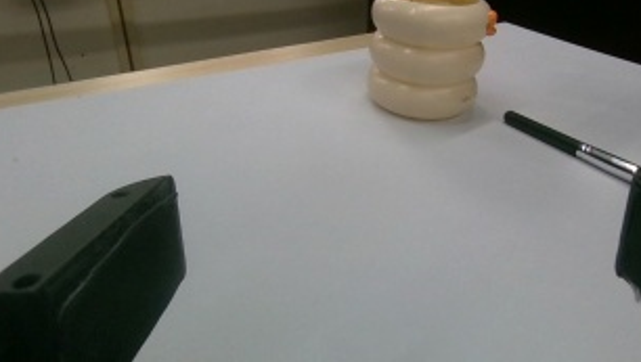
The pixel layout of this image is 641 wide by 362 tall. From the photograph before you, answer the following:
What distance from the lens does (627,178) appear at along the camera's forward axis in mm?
319

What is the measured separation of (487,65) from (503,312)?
376 mm

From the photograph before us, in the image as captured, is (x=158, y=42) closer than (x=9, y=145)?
No

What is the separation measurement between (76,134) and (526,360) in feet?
1.122

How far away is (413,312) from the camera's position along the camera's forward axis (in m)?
0.222

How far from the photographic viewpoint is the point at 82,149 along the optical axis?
341mm

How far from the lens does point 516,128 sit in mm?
386

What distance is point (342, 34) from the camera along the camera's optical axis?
6.251ft

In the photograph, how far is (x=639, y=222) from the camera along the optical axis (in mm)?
80

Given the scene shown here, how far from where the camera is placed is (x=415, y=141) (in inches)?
14.39

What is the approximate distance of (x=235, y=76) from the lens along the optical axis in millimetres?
467

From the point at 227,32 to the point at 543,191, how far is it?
1507 mm

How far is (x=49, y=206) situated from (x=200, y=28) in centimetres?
141.2

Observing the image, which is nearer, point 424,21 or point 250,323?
point 250,323

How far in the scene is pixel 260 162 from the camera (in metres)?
0.333

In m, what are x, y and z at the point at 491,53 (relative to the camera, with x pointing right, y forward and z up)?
(0.219, 0.560, 0.164)

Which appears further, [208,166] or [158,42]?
[158,42]

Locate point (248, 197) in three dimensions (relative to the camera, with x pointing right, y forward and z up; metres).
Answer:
(-0.046, 0.297, -0.010)

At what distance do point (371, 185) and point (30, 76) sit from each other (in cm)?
136.6

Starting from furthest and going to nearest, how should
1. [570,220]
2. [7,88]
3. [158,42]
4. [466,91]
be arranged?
[158,42], [7,88], [466,91], [570,220]

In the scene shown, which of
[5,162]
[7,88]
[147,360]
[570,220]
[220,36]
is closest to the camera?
[147,360]

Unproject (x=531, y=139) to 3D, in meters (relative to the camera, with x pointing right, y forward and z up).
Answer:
(0.179, 0.372, 0.036)

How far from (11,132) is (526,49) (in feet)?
1.883
